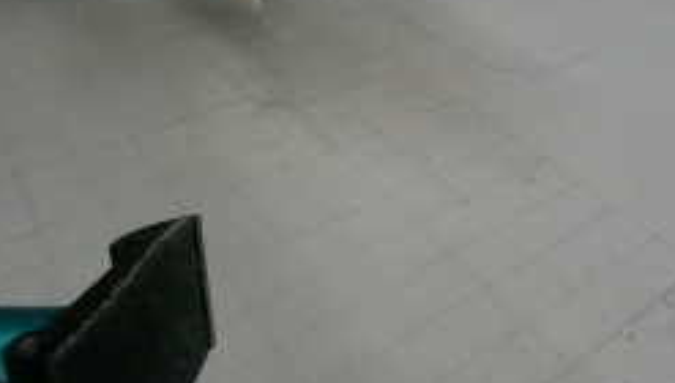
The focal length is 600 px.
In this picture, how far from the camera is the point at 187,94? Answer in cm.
~30.5 cm
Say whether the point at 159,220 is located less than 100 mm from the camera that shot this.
no
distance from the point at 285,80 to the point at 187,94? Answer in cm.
~4.9 cm
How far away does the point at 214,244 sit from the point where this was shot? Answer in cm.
~22.5 cm
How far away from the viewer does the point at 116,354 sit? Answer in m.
~0.074 m
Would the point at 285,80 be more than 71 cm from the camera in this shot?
no
